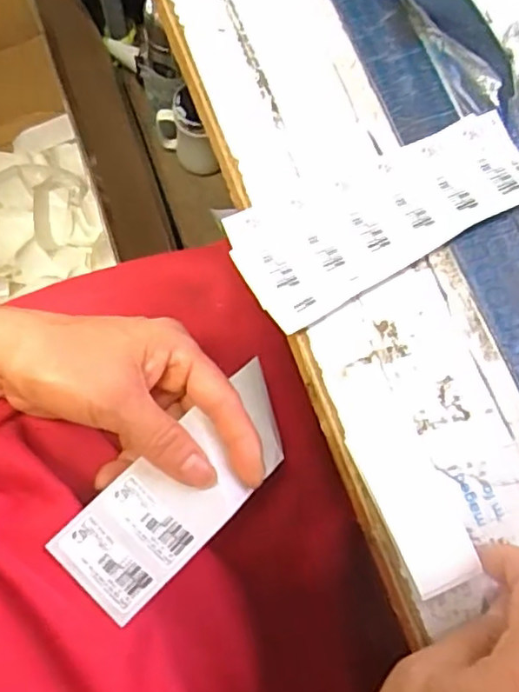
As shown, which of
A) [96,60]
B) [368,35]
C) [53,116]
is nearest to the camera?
[368,35]

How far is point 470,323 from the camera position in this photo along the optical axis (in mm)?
317

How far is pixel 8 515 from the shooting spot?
0.922 feet

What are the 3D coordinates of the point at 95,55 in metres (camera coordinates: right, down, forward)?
(-0.251, -0.443, 0.944)

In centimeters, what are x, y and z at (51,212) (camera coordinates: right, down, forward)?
(-35.5, -22.8, 105.8)

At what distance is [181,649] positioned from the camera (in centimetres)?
29.7

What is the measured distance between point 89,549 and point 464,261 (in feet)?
0.760

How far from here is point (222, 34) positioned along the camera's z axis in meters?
0.354

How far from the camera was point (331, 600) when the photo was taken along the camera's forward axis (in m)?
0.385

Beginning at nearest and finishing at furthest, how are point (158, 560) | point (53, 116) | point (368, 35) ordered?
point (158, 560)
point (368, 35)
point (53, 116)

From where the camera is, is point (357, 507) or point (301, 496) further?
point (301, 496)

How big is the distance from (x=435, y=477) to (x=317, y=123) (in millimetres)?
195

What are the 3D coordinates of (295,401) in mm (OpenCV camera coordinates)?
(23, 35, 401)

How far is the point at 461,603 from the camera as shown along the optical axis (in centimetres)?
28.1

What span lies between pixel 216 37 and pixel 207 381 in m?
0.198

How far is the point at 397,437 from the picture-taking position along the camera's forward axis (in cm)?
29.9

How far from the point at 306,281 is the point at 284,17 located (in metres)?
0.162

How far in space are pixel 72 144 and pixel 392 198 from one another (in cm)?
93.4

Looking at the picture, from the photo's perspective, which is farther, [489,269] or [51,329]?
[489,269]

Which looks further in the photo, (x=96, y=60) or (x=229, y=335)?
(x=96, y=60)

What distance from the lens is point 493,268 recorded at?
1.065 ft

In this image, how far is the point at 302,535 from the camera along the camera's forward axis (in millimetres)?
396

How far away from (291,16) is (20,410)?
0.265m
